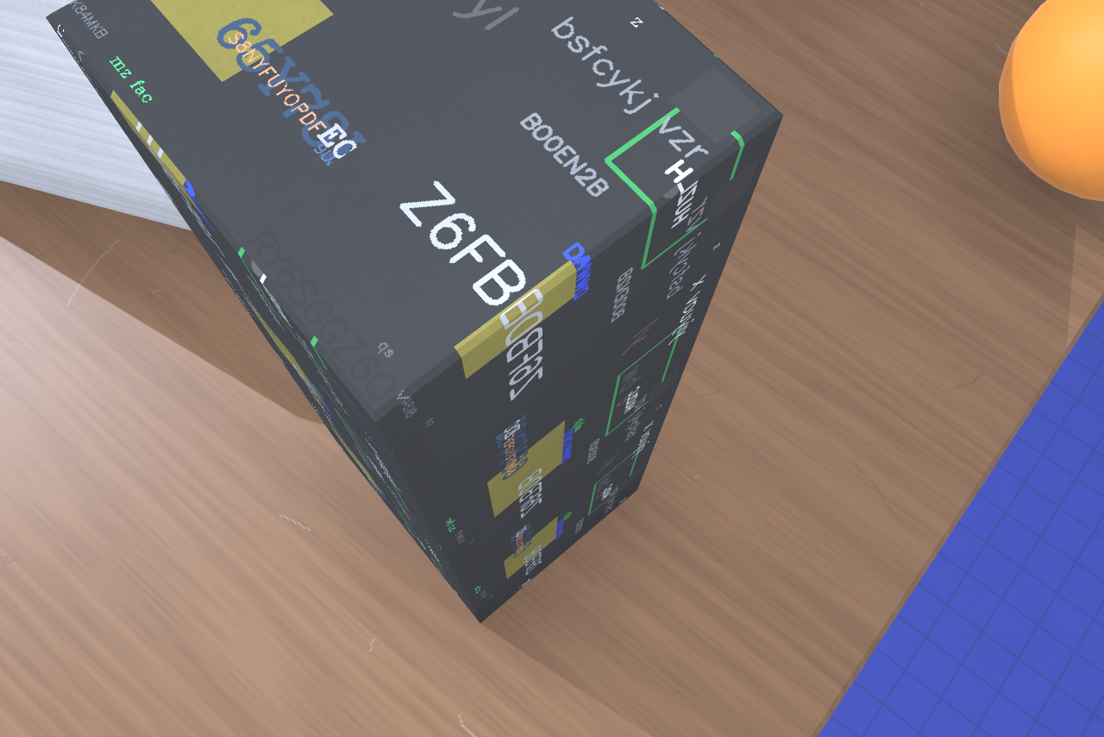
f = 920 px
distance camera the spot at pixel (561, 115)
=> around 0.117 meters
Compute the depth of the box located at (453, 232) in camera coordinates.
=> around 0.111 meters
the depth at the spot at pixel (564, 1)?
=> around 0.124 meters
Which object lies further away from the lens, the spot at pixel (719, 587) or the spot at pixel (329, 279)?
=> the spot at pixel (719, 587)
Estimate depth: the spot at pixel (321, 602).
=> around 0.284 meters
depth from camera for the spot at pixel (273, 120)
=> around 0.117 meters
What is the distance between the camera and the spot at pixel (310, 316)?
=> around 0.106 meters
